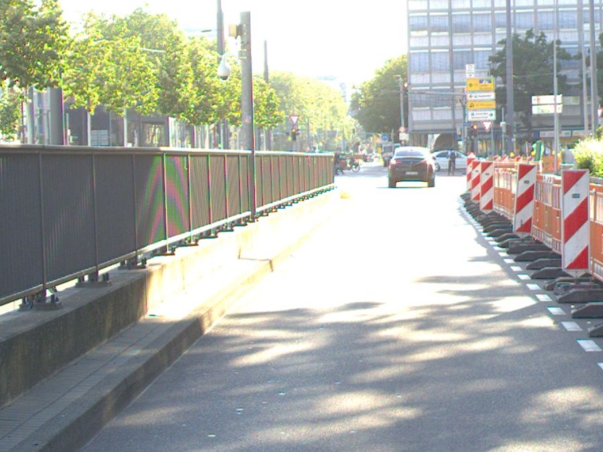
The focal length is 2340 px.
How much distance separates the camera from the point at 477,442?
12.0 m

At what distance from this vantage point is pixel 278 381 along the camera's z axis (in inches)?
600

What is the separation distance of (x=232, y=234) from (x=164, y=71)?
47.4 metres

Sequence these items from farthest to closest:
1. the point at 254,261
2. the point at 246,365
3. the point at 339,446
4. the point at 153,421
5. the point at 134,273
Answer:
1. the point at 254,261
2. the point at 134,273
3. the point at 246,365
4. the point at 153,421
5. the point at 339,446

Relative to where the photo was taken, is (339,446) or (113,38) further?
(113,38)

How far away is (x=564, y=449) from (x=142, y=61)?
62.9 metres

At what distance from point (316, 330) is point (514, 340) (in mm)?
1940

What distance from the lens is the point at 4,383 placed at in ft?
38.2

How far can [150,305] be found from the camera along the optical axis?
17.8m

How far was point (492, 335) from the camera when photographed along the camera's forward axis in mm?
18802

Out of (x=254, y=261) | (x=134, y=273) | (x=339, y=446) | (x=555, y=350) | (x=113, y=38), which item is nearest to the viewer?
(x=339, y=446)

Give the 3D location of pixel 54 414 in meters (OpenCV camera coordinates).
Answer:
(-1.26, 0.96, 12.05)

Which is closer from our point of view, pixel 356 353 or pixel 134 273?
pixel 356 353

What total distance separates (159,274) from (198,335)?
1511 mm

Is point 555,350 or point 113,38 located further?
point 113,38

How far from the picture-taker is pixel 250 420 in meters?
13.1

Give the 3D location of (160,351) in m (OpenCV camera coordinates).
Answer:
(-0.95, 0.84, 15.82)

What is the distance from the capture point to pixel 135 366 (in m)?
14.7

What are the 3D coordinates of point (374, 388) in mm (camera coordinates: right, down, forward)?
(462, 1014, 14729)

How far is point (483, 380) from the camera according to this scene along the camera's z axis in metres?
15.1

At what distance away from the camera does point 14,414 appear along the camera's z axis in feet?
39.4

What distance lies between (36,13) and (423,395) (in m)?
40.2

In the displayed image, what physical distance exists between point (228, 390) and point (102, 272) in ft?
7.05
